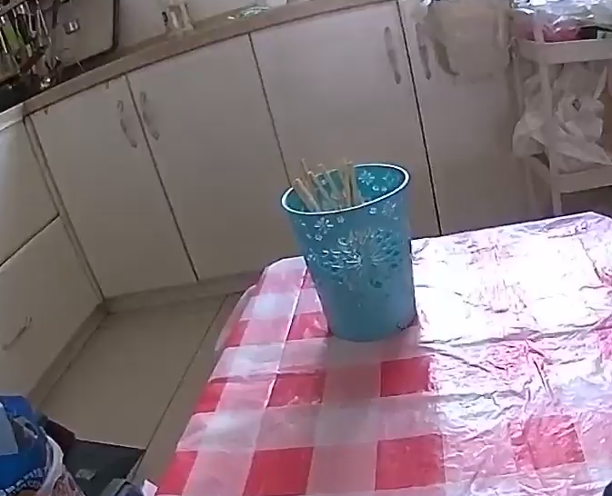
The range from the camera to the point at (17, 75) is 67 in.
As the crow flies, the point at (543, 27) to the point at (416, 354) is 31 in.
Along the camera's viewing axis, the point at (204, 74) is 56 in out.
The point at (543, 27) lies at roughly 39 in from the camera.
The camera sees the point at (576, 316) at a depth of 21 in.
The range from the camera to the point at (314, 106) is 56 in.
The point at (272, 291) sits 30 in from the camera.
